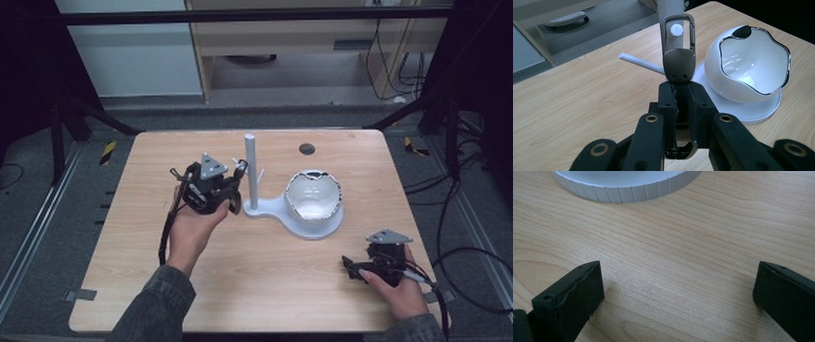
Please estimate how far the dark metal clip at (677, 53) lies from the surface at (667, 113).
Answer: Around 0.048 m, point to point.
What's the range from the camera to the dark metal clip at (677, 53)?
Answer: Somewhere near 0.111 m.
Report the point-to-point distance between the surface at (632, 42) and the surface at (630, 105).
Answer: The distance is about 0.207 m.
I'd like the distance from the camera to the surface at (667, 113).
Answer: 0.082 m.
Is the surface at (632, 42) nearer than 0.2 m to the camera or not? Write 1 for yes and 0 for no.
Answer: 0
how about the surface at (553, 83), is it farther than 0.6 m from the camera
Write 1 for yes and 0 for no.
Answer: 0
